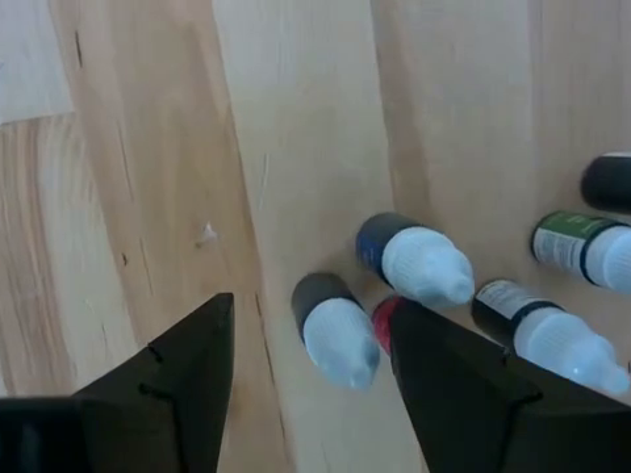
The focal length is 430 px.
1. Poking the white cap at pixel [427, 271] so it drifts toward the white-capped dropper bottle at pixel [618, 255]: left or right side, as the camera sees it?
left
2. Setting something down next to the white-capped dropper bottle at pixel [618, 255] but not between the white cap at pixel [427, 271] and the white-capped dropper bottle at pixel [618, 255], which side of the white-capped dropper bottle at pixel [618, 255] should it go, right or left?
right
